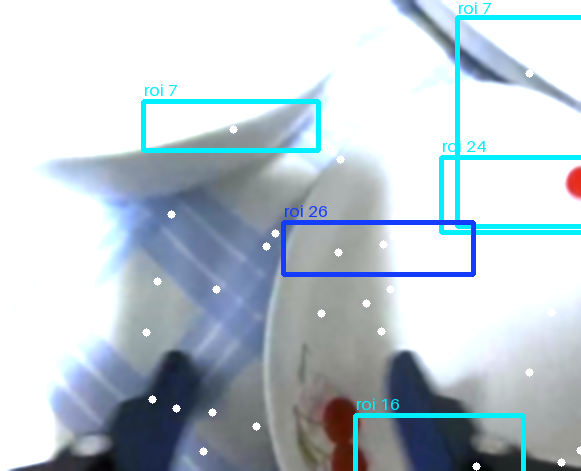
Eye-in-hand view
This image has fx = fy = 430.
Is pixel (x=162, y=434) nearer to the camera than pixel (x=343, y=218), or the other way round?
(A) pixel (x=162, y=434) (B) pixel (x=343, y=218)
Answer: (A) pixel (x=162, y=434)
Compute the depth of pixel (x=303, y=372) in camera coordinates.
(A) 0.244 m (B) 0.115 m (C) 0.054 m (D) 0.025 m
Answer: (B) 0.115 m
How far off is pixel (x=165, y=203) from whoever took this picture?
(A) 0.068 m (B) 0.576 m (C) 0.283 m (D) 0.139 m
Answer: (D) 0.139 m
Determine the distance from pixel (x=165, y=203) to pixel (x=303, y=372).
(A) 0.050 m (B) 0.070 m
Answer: (B) 0.070 m
